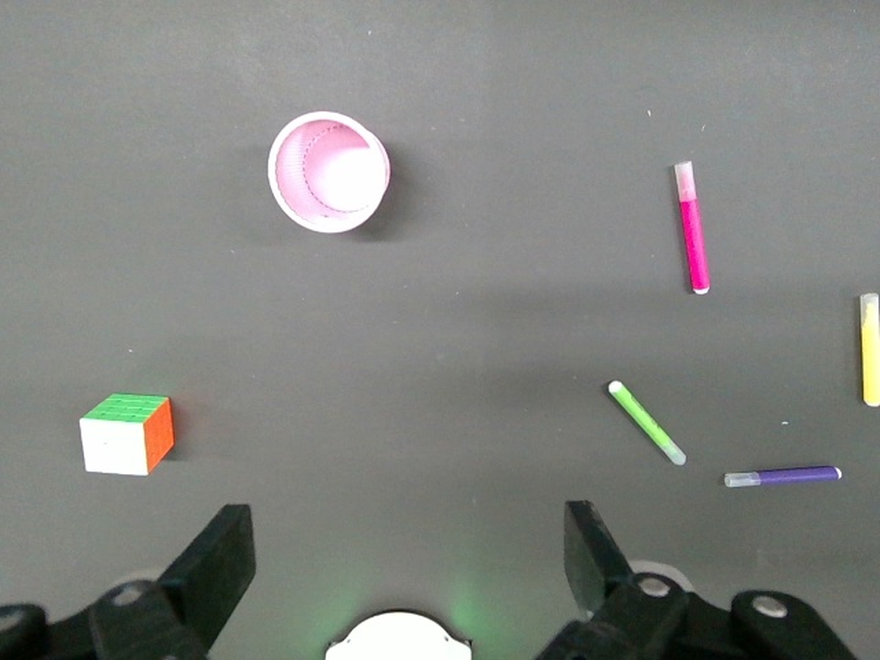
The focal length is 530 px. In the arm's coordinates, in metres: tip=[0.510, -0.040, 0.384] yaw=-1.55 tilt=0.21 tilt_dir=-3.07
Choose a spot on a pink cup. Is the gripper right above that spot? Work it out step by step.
Pink cup: at (329, 173)
Going straight down, the gripper lands at: (429, 283)
Error right in the image ≈ -0.090 m
Error up in the image ≈ 0.108 m
Image right, in the arm's axes = (cos(yaw), sin(yaw)) = (cos(-1.55), sin(-1.55)) = (0.021, -1.000)
Image up, in the arm's axes = (-sin(yaw), cos(yaw)) = (1.000, 0.021)
Move = error right * image right + error up * image up = -0.090 * (0.021, -1.000) + 0.108 * (1.000, 0.021) = (0.106, 0.092) m
New position = tip + move = (0.510, -0.040) + (0.106, 0.092) = (0.616, 0.052) m
Length of the move = sqrt(0.106^2 + 0.092^2) = 0.140 m
Lined up (within 0.02 m)? 0.140 >= 0.02, so no
